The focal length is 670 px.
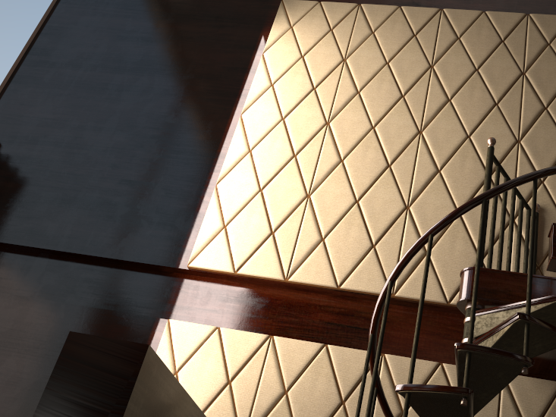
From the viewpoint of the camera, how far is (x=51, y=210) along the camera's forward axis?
436cm

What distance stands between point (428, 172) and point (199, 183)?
144 centimetres

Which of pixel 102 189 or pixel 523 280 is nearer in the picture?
pixel 523 280

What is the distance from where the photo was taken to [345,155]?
4.23m

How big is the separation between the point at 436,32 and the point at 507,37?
19.3 inches

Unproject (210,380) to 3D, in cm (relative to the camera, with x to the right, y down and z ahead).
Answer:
(-35, 90, 351)

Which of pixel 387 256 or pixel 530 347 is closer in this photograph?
pixel 530 347

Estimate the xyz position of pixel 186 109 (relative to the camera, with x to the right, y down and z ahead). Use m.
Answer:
(-0.62, -0.68, 4.70)

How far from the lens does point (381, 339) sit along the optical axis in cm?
268

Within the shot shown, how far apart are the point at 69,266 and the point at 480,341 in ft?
8.47

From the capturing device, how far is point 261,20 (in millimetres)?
5110

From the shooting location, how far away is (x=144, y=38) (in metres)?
5.18

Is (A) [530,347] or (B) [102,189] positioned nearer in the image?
(A) [530,347]

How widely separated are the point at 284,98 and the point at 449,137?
114 centimetres

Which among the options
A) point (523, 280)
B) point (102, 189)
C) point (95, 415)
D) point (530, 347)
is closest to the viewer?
point (95, 415)

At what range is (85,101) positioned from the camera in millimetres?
4886

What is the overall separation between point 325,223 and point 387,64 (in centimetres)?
137

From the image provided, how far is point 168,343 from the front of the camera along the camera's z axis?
368 cm

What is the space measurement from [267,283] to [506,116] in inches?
73.1

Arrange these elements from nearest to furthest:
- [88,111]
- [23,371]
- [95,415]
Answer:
1. [95,415]
2. [23,371]
3. [88,111]

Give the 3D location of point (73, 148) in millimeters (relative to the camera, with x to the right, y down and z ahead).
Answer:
(-1379, -405, 4642)

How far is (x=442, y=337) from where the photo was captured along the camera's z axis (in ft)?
11.7

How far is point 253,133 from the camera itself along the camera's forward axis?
444 cm
